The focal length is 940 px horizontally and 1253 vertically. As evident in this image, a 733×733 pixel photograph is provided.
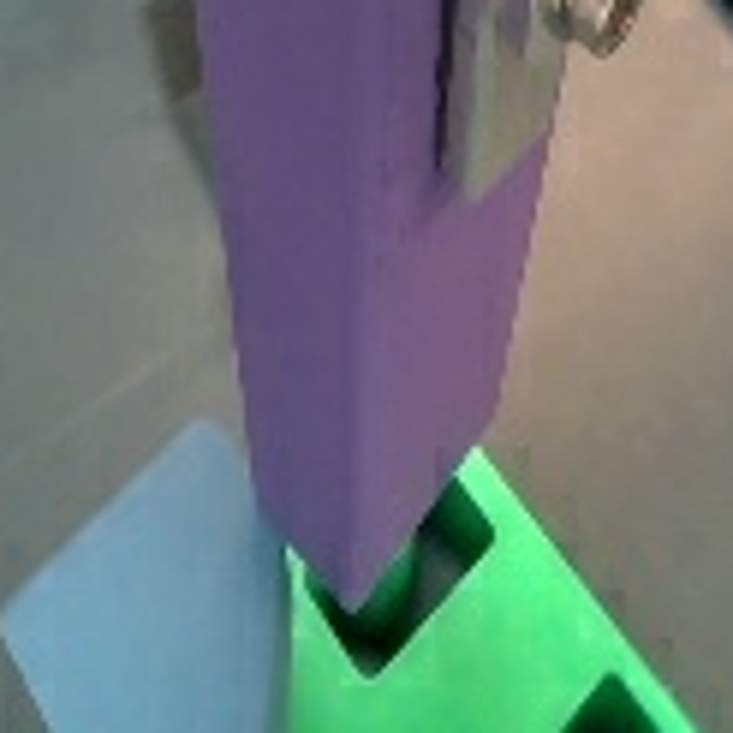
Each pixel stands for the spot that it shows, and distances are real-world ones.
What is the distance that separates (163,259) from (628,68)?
256mm

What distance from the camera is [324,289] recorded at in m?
0.159

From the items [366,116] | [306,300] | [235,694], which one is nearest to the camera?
[366,116]

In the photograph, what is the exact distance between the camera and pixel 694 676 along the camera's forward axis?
370 millimetres

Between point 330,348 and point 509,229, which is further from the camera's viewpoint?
point 509,229

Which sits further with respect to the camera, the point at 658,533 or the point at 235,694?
the point at 658,533

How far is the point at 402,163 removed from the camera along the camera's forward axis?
144 mm

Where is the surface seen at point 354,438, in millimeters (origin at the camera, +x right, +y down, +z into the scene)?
(-2, 10, 182)

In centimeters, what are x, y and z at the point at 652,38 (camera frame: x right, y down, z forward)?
(15.7, -13.5, 50.1)

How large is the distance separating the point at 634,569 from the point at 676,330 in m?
0.092

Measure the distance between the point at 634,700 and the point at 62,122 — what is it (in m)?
0.352

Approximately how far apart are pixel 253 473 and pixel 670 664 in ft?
0.717

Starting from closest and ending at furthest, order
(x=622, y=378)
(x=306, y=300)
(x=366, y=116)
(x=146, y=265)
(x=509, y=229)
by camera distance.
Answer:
(x=366, y=116), (x=306, y=300), (x=509, y=229), (x=622, y=378), (x=146, y=265)

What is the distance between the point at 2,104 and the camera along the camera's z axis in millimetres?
494

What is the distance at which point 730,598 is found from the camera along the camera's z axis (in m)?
0.381

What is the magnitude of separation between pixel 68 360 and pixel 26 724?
0.123 meters

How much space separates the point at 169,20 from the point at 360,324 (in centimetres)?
35.2

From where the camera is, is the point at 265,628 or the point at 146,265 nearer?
the point at 265,628

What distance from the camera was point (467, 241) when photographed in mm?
177

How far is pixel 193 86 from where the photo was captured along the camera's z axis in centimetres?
48.3

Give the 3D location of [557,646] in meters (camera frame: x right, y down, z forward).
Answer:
(0.065, 0.071, 0.325)

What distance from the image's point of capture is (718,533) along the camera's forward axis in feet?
1.286

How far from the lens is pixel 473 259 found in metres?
0.183
